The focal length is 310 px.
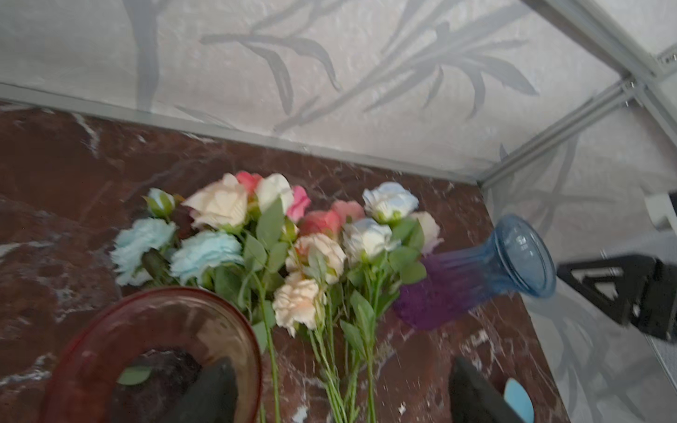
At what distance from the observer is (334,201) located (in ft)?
1.841

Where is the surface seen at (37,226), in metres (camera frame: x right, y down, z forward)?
(-0.322, 0.015, 0.339)

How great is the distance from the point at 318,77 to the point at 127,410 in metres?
0.446

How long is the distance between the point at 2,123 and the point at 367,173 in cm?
52.4

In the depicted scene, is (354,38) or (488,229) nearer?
(354,38)

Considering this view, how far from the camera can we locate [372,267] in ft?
1.456

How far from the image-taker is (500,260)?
378mm

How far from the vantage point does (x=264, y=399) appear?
0.381 m

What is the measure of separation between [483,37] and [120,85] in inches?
20.99

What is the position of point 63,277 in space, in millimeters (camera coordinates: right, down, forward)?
(-287, 64, 333)

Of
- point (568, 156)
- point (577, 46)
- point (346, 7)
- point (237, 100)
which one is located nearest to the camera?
point (346, 7)

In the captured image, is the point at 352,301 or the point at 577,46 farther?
the point at 577,46

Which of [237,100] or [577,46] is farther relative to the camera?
[577,46]

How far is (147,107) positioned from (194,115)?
63 mm

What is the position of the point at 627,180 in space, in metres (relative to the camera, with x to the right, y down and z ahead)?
(0.586, -0.060, 0.626)

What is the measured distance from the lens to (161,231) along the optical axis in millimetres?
338

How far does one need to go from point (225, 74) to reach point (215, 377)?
443 mm

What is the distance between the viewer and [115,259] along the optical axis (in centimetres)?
32.1

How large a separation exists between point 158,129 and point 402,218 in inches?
15.03

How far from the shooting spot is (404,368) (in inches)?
19.40

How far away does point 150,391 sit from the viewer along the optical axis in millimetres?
331

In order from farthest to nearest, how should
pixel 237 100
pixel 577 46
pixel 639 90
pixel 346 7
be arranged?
pixel 639 90 > pixel 577 46 > pixel 237 100 > pixel 346 7

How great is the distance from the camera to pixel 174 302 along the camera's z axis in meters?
0.184
